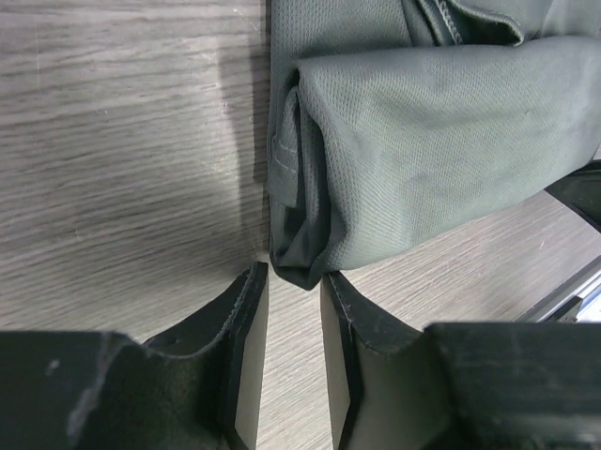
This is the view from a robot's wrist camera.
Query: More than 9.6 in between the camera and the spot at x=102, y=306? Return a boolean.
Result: False
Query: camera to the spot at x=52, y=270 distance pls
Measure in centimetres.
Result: Approximately 10.7 cm.
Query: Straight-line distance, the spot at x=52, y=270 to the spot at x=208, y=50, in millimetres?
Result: Approximately 79 mm.
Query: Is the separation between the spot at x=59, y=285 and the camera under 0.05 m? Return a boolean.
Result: False
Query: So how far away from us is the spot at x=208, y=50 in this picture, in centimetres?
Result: Approximately 10.8 cm.
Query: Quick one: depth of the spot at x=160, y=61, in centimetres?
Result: Approximately 10.2 cm.
